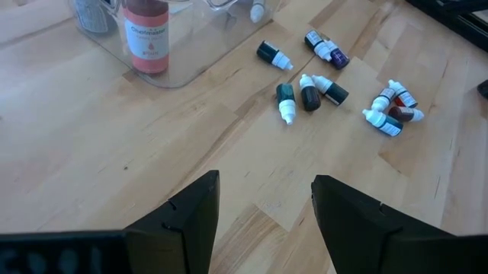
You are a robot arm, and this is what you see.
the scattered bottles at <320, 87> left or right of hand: right
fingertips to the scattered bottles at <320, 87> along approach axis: 20.4 cm
